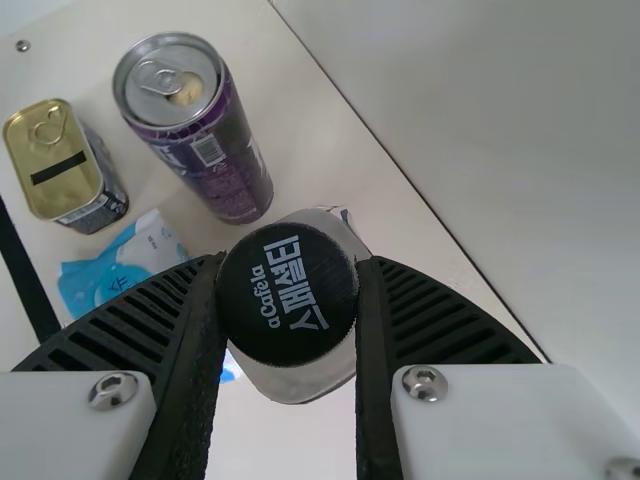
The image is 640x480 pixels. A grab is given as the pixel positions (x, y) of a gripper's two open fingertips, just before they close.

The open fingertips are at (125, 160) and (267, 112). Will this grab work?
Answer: Yes

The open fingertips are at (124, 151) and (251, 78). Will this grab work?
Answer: Yes

